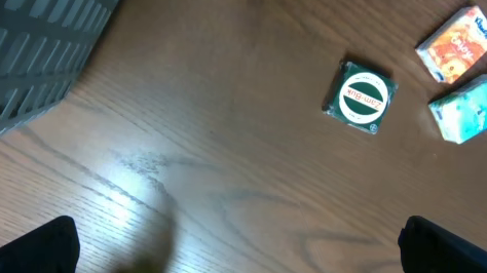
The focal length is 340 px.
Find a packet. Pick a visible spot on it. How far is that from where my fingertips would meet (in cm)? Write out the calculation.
Where the fingertips would meet: at (233, 236), depth ≈ 9.5 cm
Packet: at (475, 108), depth ≈ 36.7 cm
Forward = object depth - fingertip depth = 36.7 - 9.5 = 27.2 cm
Right of the fingertips ≈ 26.6 cm
Down from the fingertips ≈ -4.6 cm
Distance = sqrt(forward^2 + right^2 + down^2) = sqrt(27.2^2 + 26.6^2 + (-4.6)^2) = 38.3 cm
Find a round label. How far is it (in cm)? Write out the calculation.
Position in the image: (363, 93)
Edges: (363, 73), (363, 123)
Size in the image = 123 - 73 = 50 px
True size ≈ 5.5 cm
Distance = focal length * true size / size in the image = 340 * 5.5 / 50 = 37.4 cm
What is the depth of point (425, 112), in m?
0.40
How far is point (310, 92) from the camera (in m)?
0.38
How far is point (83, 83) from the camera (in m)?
0.36
